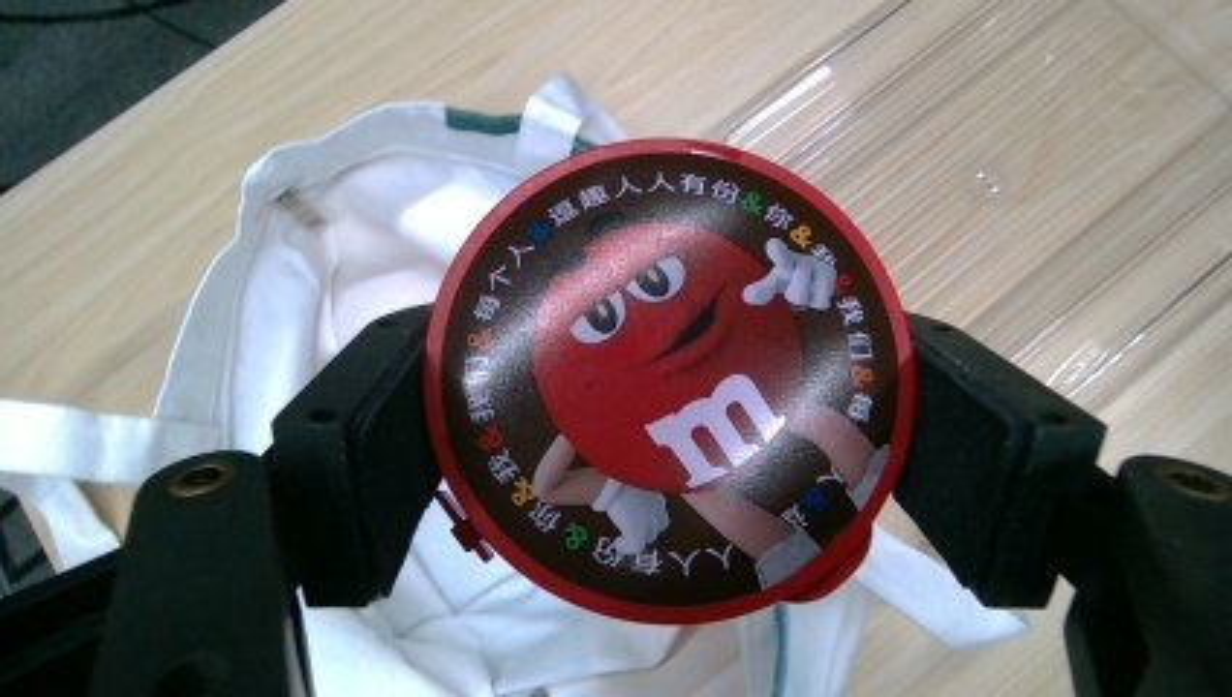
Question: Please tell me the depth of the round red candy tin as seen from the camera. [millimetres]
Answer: Around 84mm.

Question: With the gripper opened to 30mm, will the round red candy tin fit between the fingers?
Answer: No.

